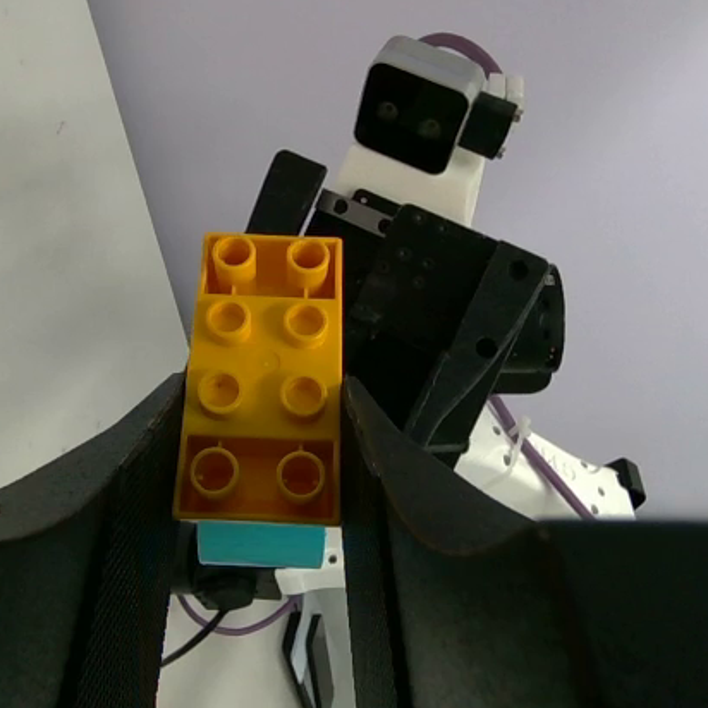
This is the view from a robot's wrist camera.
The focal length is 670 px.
To fit around the yellow lego near (265, 370), the fingers should spread 3 cm.
Measured from the camera, the yellow lego near (265, 370) is 13 cm away.
Taking its longest dimension, the yellow lego near (265, 370) measures about 6 cm.
